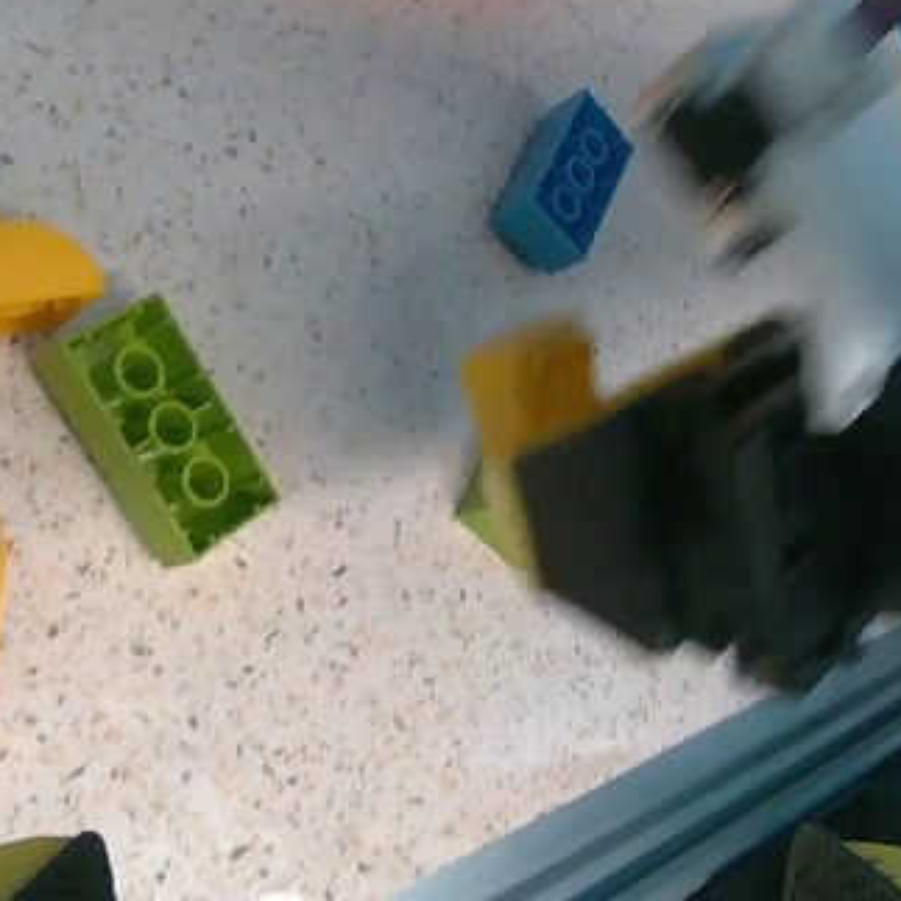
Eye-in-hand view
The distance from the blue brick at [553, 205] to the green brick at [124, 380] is 18 centimeters.
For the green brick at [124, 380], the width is 4 centimeters.
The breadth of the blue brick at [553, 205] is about 4 centimeters.
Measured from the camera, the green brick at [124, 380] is 28 centimeters away.
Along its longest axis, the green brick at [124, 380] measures 6 centimeters.
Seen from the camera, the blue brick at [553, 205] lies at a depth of 38 centimeters.
